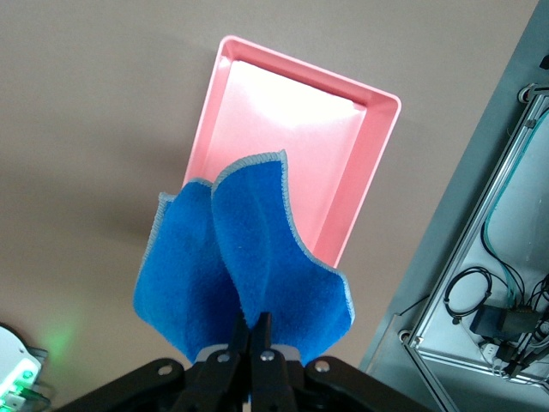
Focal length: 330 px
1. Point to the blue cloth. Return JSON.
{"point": [244, 257]}
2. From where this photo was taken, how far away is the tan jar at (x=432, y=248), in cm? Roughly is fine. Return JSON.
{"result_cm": null}
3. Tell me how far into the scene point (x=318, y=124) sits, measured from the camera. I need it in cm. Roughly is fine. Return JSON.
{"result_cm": 52}
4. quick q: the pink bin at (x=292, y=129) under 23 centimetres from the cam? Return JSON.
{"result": false}
